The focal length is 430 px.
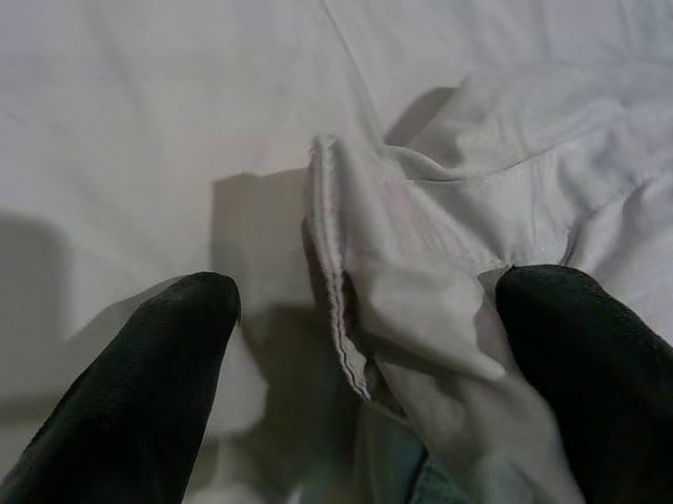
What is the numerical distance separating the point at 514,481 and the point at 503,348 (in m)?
0.023

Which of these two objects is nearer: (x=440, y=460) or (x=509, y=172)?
(x=440, y=460)

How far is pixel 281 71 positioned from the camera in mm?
129

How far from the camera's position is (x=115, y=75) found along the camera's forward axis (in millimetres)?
105

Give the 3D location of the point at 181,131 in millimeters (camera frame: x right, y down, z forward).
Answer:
(-42, -32, 111)

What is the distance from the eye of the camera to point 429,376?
3.07 inches

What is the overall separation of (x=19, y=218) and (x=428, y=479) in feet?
0.344

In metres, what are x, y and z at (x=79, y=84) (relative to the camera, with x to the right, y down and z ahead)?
(-0.063, -0.041, 0.101)

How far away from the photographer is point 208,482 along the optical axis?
9.6 cm

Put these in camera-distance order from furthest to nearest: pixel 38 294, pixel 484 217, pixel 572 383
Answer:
1. pixel 484 217
2. pixel 38 294
3. pixel 572 383

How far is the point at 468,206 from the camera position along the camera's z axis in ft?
0.364

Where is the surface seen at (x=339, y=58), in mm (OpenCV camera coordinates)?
(0, -64, 139)

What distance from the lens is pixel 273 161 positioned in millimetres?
122

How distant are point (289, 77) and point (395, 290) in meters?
0.084

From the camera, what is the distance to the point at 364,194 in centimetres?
8.0

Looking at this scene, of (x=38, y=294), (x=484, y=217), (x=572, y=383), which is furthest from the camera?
(x=484, y=217)

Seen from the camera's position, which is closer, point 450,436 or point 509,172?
point 450,436

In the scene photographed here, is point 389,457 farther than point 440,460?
Yes

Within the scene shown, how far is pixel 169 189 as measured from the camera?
0.107 meters

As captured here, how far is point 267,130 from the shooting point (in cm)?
12.3

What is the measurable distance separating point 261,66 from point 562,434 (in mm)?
119

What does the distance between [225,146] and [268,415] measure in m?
0.072
